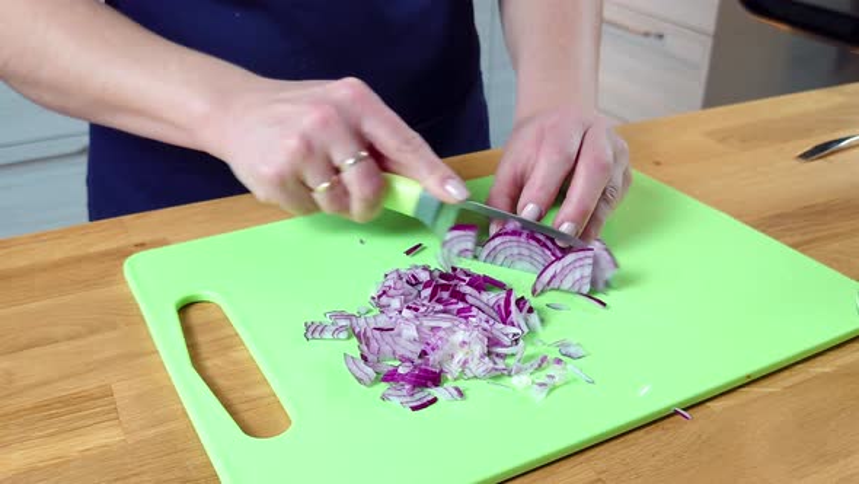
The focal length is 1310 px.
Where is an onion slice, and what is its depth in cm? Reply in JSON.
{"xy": [567, 273], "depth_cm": 81.3}
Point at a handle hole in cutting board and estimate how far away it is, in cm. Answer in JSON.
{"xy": [232, 371], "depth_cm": 75.4}
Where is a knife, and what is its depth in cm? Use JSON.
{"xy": [449, 213], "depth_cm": 83.2}
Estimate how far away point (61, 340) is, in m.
0.77
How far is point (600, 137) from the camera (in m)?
0.88
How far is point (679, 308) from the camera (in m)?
0.80
